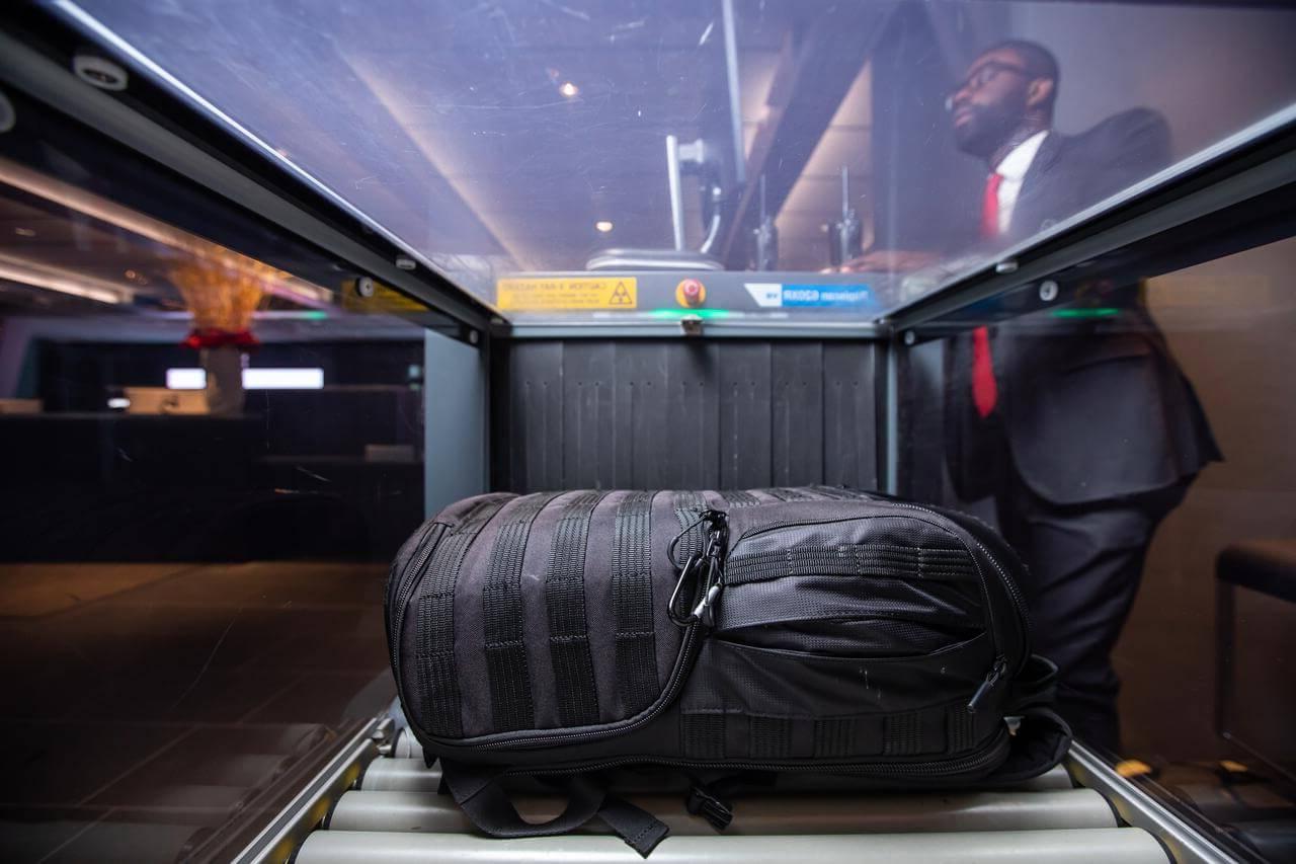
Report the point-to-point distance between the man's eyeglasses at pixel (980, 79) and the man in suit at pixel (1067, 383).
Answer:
about 851 mm
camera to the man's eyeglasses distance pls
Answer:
about 924 mm
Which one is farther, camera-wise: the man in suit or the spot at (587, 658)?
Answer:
the man in suit
